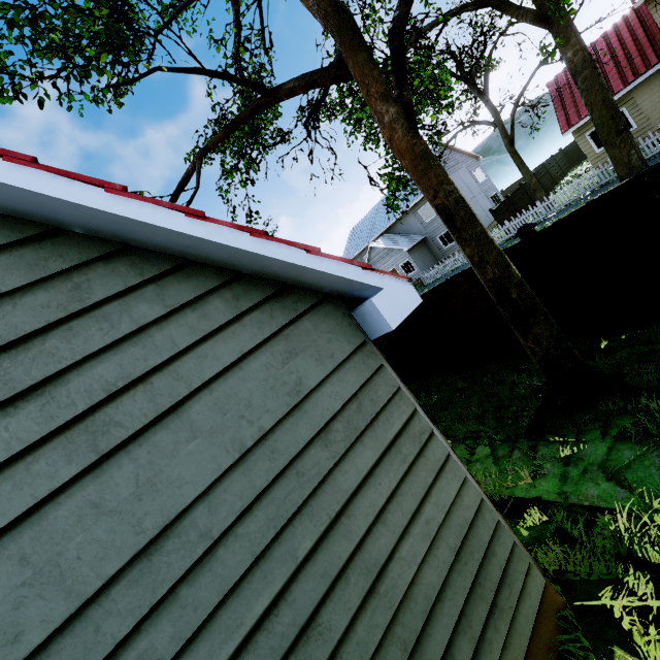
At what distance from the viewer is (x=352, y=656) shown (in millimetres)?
2023

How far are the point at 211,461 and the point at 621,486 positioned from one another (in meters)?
4.34

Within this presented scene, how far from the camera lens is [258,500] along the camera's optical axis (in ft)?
6.68

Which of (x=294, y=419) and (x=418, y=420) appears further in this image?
(x=418, y=420)

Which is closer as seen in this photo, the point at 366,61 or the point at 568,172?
the point at 366,61

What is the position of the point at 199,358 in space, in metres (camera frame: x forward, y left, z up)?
(2.13, 0.84, -0.18)

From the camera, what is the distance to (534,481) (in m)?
4.41

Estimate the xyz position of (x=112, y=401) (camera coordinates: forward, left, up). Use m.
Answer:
(1.84, 1.21, -0.40)

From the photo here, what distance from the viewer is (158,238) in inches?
81.8

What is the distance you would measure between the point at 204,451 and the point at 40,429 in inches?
31.6

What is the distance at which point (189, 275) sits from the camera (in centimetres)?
227

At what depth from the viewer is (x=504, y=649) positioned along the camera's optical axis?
258 cm

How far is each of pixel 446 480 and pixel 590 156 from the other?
2661cm

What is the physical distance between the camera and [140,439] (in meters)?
1.85

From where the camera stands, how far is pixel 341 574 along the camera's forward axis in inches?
84.5

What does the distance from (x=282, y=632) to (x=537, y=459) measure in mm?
4277

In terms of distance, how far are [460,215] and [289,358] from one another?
3.81 metres

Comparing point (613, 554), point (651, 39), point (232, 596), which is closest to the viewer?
point (232, 596)

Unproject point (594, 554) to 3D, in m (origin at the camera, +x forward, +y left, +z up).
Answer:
(3.24, -2.60, -2.20)

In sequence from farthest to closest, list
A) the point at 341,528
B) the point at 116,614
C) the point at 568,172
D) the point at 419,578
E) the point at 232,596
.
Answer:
1. the point at 568,172
2. the point at 419,578
3. the point at 341,528
4. the point at 232,596
5. the point at 116,614

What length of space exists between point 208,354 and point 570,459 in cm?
478

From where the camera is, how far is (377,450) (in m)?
2.55

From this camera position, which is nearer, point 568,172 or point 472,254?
point 472,254
